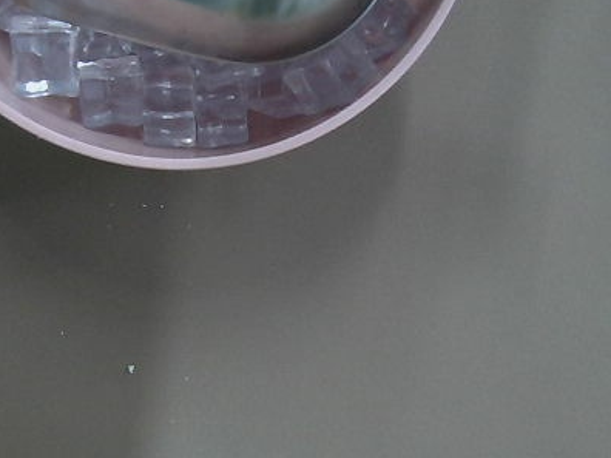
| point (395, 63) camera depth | 24.0 cm. |
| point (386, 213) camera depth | 32.8 cm. |
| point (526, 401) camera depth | 32.7 cm. |
